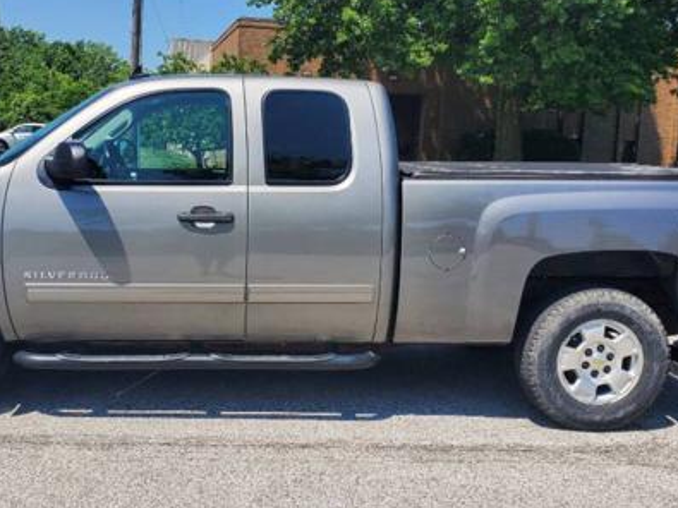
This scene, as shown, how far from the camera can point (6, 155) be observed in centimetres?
402

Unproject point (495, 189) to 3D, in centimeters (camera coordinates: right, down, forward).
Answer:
(87, -37, 419)

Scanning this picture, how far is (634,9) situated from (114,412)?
55.1 feet

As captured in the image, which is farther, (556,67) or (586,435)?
(556,67)

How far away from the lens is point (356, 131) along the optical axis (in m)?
4.18

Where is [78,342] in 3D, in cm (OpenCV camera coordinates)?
(-154, 52, 420)

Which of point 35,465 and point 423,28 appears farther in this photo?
point 423,28

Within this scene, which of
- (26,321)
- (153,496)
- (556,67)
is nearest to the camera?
(153,496)

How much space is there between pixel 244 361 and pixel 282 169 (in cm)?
110

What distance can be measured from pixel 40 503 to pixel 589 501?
2508mm

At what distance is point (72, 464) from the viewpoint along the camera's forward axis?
140 inches

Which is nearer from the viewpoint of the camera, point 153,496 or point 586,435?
point 153,496

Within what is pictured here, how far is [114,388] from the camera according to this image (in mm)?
4623

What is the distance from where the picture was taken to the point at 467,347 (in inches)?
230

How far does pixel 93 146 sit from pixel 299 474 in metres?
2.11

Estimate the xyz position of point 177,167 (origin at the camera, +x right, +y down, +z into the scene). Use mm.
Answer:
(-915, -491, 4049)

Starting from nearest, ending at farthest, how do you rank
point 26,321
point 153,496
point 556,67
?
point 153,496 → point 26,321 → point 556,67

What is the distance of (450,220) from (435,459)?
1.29 metres

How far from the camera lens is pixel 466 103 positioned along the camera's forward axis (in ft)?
97.1

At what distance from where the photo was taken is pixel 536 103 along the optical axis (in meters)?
21.0

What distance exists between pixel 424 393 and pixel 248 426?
1.31 metres

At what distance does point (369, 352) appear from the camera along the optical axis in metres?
4.25

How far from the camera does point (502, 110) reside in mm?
23441
